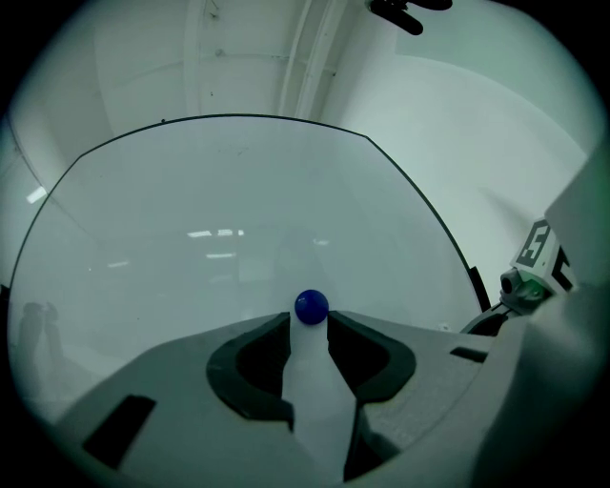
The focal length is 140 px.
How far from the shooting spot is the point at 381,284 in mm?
150

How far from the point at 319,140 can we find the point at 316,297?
36.9cm

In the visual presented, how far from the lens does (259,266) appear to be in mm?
129

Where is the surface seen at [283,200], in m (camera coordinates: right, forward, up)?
(-0.028, 0.179, 0.055)

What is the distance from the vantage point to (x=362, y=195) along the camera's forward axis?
9.07 inches

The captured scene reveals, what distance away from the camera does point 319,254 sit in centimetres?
15.1

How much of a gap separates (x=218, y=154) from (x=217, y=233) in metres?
0.170

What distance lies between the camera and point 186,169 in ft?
0.564

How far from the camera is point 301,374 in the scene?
90 millimetres

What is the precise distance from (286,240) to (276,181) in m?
0.100

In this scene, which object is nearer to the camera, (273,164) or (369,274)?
(369,274)

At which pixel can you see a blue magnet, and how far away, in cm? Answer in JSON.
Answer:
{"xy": [312, 308], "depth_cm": 11.2}

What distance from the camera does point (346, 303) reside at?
130 millimetres

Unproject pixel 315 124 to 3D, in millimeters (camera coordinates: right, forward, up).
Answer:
(34, 400, 398)

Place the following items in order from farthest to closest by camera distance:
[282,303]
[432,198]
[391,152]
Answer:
[391,152] > [432,198] > [282,303]

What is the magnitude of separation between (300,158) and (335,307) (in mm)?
252

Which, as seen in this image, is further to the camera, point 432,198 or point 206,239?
point 432,198

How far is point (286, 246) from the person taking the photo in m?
0.147
